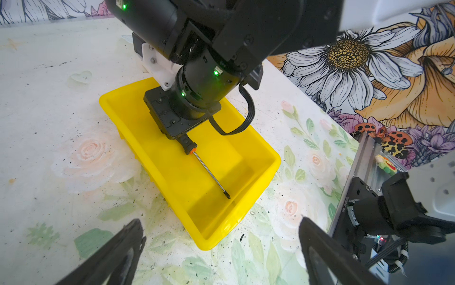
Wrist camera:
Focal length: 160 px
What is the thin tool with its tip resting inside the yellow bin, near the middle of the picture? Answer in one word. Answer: Screwdriver
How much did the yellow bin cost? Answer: Can't tell from the photo
How far ahead, along the approach direction, is the screwdriver at x=209, y=173 from the gripper fingers, in cm? Answer: 17.3 centimeters.
What forward advance puts the fingertips level with the bin at x=275, y=158, in cm? Answer: 16.0 centimeters.
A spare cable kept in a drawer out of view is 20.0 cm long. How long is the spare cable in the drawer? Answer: 20.0 cm
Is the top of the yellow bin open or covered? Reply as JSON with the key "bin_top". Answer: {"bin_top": "open"}
